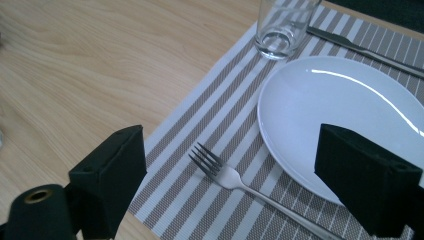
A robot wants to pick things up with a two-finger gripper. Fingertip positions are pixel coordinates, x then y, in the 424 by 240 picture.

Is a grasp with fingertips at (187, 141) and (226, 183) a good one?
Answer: No

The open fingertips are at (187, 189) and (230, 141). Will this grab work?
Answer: Yes

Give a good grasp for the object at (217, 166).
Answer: [[195, 180], [221, 148]]

